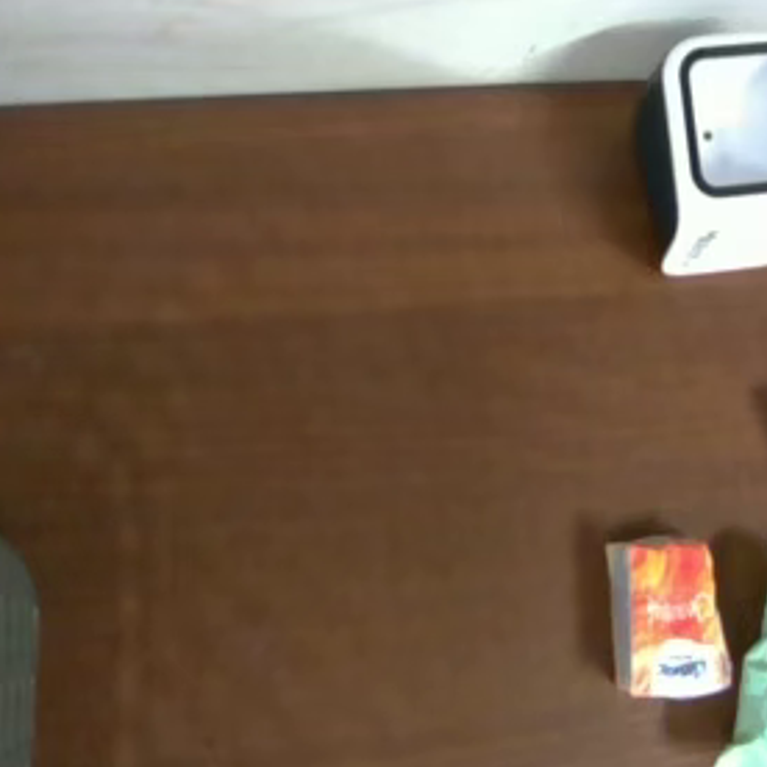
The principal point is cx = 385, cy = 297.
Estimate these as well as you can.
Please state where the packet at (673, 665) is relative to the camera as three numbers (x, y, z) in centimetres, using axes x forward, y left, z up.
(45.7, -15.0, -18.8)
